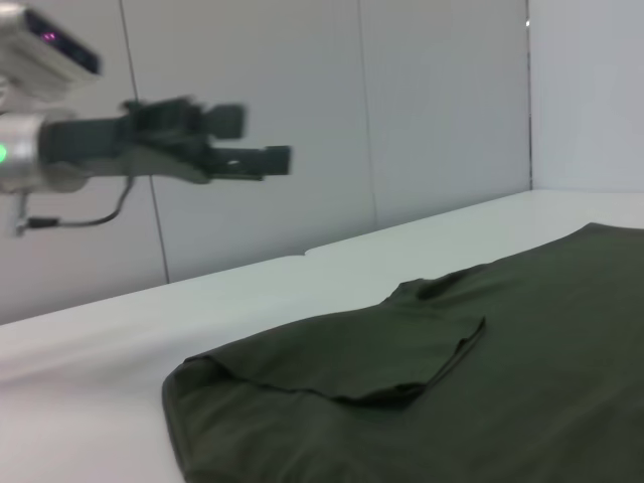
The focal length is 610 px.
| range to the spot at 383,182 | 107.1 centimetres |
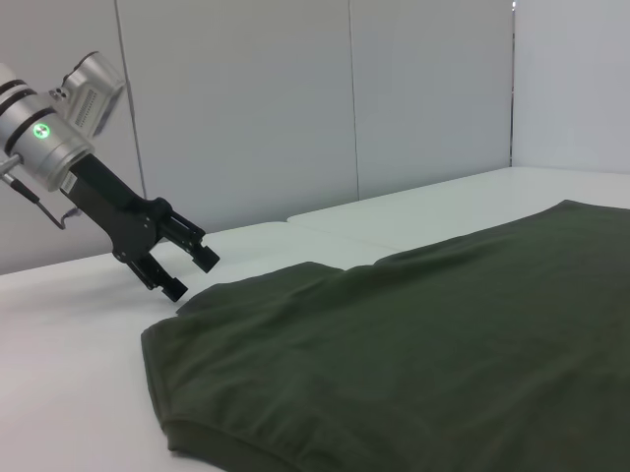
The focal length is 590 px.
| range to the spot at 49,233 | 79.5 centimetres |
